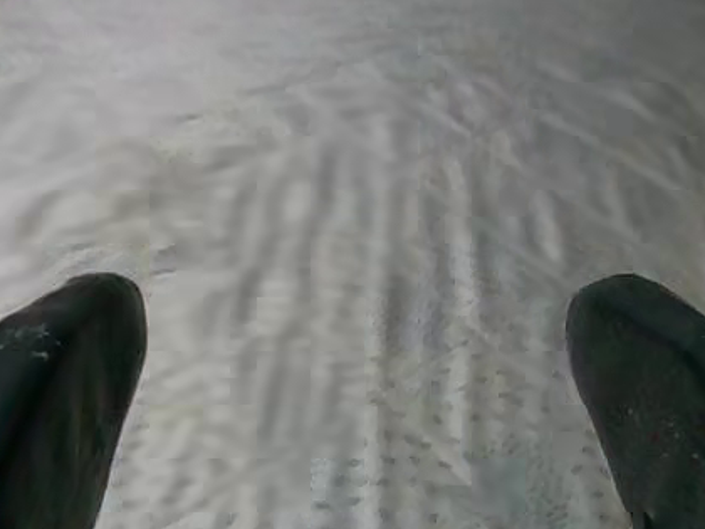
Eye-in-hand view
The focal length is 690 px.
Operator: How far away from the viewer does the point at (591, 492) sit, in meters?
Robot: around 0.44 m
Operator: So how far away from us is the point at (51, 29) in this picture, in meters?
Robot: around 0.85 m
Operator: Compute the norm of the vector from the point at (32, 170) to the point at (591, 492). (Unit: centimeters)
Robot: around 56 cm
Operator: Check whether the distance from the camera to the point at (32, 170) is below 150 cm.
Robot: yes
